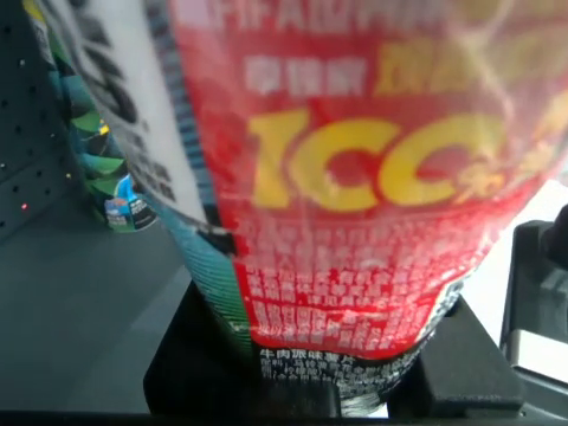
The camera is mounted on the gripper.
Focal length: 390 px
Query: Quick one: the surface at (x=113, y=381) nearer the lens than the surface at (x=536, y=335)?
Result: Yes.
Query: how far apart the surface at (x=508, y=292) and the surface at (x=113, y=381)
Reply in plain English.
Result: Measured point to point, the surface at (x=508, y=292) and the surface at (x=113, y=381) are 0.471 m apart.
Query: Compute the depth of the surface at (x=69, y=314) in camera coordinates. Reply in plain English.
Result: The surface at (x=69, y=314) has a depth from the camera of 0.315 m.
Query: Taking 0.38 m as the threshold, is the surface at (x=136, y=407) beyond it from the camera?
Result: No.
